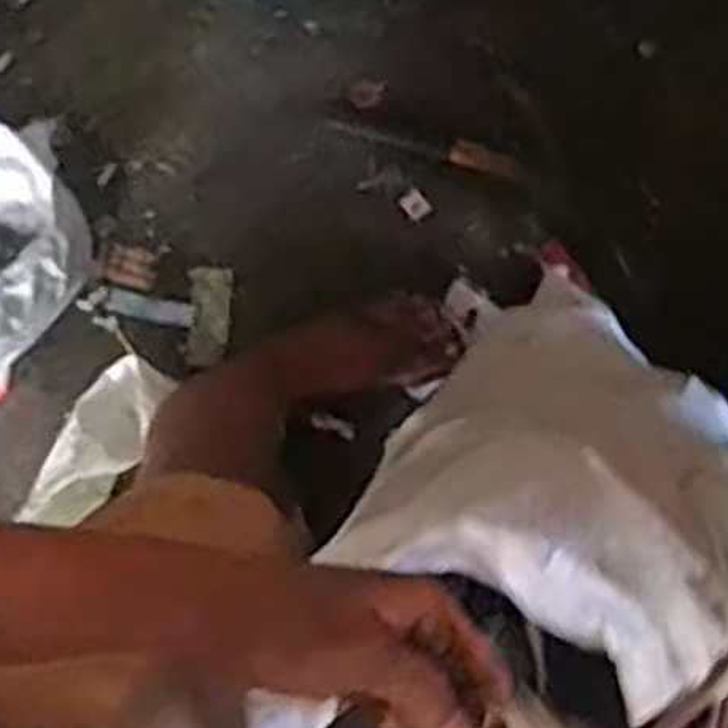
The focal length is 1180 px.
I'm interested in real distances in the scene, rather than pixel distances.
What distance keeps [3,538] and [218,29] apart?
1121mm

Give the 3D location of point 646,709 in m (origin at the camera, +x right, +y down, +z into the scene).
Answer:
(0.159, 0.193, 0.667)

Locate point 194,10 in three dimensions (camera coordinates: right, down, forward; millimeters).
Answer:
(-208, -440, 1479)

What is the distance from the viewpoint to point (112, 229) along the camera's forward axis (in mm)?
1462

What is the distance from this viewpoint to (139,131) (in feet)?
4.840

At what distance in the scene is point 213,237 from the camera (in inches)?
57.05

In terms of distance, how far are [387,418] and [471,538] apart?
75.5 cm

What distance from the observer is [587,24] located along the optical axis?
1381mm

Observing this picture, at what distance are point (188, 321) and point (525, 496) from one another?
783 mm

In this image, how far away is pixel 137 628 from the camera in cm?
47.2

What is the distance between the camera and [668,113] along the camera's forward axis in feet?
4.309

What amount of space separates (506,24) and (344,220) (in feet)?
1.019

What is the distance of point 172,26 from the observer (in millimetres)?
1480

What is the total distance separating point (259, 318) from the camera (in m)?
1.413

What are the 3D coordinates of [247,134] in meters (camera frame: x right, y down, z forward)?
(-0.141, -0.283, 1.464)

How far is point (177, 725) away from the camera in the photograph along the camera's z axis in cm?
57.4
